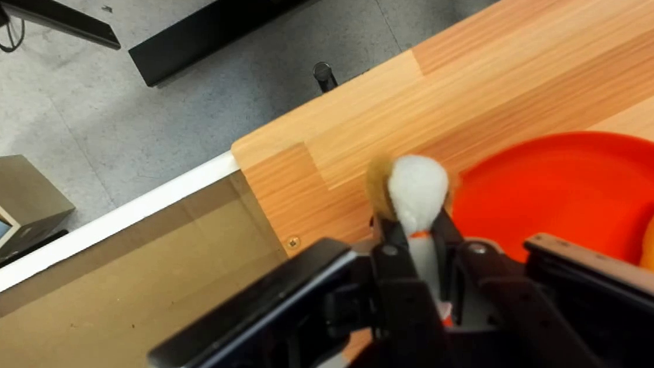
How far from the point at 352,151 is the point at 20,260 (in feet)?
0.650

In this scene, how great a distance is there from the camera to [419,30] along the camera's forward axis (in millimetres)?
747

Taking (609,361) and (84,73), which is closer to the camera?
(609,361)

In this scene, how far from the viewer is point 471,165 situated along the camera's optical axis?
8.59 inches

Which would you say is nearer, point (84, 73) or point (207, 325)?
point (207, 325)

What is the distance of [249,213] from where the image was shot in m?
0.307

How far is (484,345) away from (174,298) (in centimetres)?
28.8

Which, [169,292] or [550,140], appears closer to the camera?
[550,140]

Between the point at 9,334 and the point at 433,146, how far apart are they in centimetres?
35.3

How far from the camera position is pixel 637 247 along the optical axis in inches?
8.20

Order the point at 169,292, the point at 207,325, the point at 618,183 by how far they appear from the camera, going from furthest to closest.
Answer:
the point at 169,292 > the point at 618,183 > the point at 207,325

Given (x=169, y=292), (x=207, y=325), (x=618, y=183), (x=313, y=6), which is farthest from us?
(x=313, y=6)

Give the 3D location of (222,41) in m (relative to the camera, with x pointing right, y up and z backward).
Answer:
(-0.177, 0.242, -0.737)

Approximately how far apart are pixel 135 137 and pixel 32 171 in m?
0.197

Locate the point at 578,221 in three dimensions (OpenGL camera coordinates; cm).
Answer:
(12.6, -1.9, -21.1)

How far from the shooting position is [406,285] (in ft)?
0.336

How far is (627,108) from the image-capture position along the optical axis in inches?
8.17

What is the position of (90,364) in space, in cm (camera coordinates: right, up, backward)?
(-19.0, -14.6, -35.2)

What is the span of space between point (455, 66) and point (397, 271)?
13.3 cm

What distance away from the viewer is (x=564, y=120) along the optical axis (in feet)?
0.692

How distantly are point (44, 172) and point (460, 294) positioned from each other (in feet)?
2.969

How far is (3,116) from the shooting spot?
812mm

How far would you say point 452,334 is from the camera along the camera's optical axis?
9.3cm
